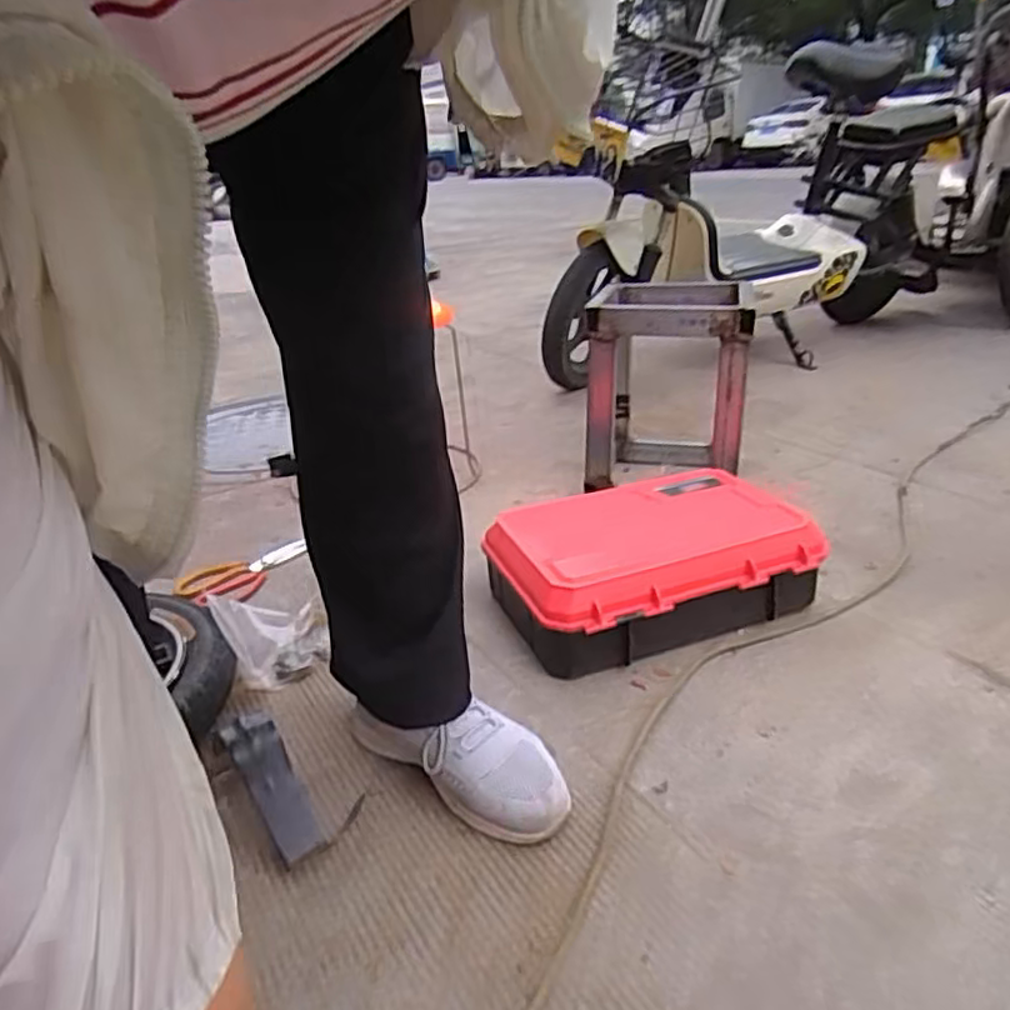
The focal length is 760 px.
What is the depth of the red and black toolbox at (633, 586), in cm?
94.3
